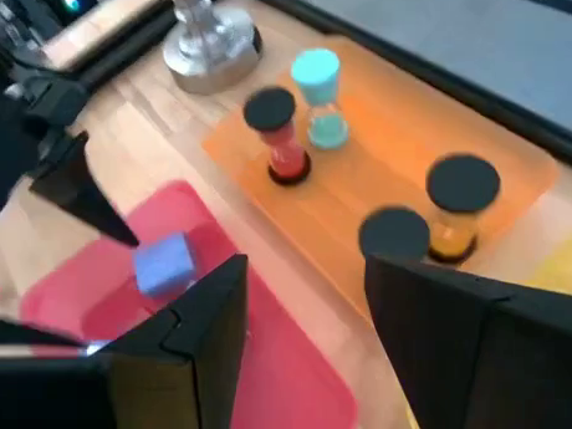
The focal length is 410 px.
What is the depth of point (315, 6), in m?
0.54
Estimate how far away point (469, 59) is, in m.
1.48
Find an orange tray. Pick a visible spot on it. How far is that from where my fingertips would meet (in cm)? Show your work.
Where the fingertips would meet: at (314, 273), depth: about 10.9 cm
Orange tray: at (413, 126), depth: about 42.2 cm
Ahead = object depth - fingertip depth = 42.2 - 10.9 = 31.3 cm
Right of the fingertips: about 13.4 cm
Down from the fingertips: about -10.0 cm
Distance = sqrt(ahead^2 + right^2 + down^2) = sqrt(31.3^2 + 13.4^2 + (-10.0)^2) = 35.5 cm
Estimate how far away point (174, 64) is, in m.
0.51
